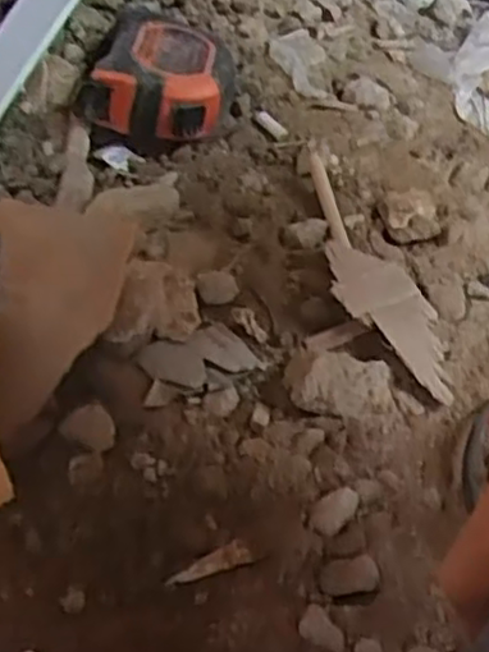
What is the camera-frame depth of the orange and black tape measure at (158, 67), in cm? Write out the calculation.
Edges: (80, 92), (235, 92)
Physical size across the view ≈ 9.8 cm
Apparent size = 235 - 80 = 155 px
Focal length ≈ 860 px
Depth = focal length · physical size / apparent size = 860 · 9.8 / 155 = 54.4 cm
